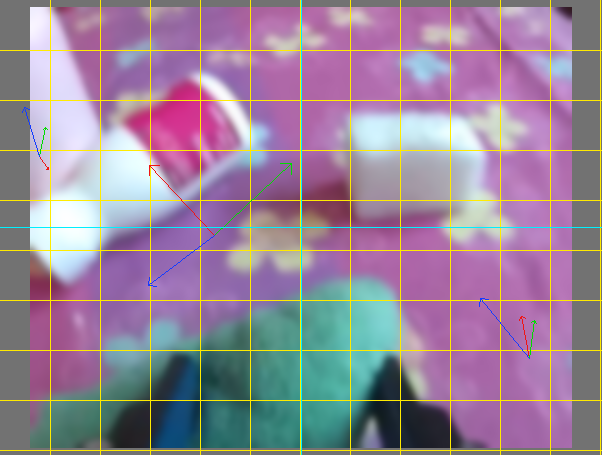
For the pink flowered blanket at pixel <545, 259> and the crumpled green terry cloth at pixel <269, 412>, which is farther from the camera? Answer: the pink flowered blanket
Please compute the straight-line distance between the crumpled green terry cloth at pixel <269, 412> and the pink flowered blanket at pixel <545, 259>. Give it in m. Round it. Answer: around 0.14 m
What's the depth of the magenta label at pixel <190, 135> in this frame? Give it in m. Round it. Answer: around 0.18 m
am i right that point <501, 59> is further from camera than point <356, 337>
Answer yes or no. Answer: yes
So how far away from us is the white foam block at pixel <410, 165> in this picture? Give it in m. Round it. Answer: around 0.18 m
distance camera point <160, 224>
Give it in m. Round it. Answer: around 0.20 m
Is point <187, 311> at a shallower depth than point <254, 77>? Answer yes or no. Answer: yes
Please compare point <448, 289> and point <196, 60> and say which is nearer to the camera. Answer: point <448, 289>
